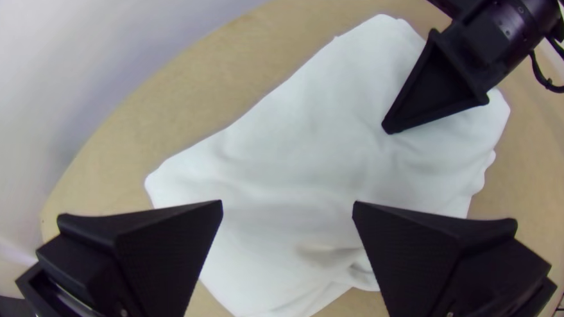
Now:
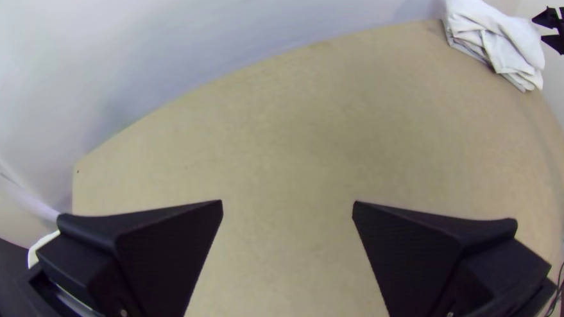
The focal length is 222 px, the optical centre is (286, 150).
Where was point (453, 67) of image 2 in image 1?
[418, 10]
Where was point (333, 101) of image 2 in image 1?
[255, 87]
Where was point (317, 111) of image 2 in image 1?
[235, 105]
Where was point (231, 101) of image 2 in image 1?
[143, 117]
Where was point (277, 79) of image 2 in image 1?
[189, 76]
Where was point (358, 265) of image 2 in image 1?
[314, 308]
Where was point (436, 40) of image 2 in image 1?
out of view
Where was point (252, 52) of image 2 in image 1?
[172, 49]
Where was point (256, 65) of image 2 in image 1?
[169, 65]
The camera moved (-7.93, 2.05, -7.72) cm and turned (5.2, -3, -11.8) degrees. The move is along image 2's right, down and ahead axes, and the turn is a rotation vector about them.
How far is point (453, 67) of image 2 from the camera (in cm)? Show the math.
Match in image 1: (418, 10)
Lens distortion: too large to triangulate
Depth ≈ 34.2 cm
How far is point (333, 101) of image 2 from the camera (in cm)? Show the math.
Match in image 1: (255, 87)
Lens distortion: small
Without the rotation = (255, 87) rotated by (-5.2, 3, 11.8) degrees = (278, 105)
Disparity in x = 278 - 333 = -55 px
Pixels from centre = 278 - 286 = -8 px
Depth = (focal length · move right - pixels from centre · move ahead) / disparity = (222 · (-7.93) - (-8) · (-7.72)) / (-55) = (-1760.46 - 61.76) / (-55) = -1822.22 / (-55) = 33.1 cm
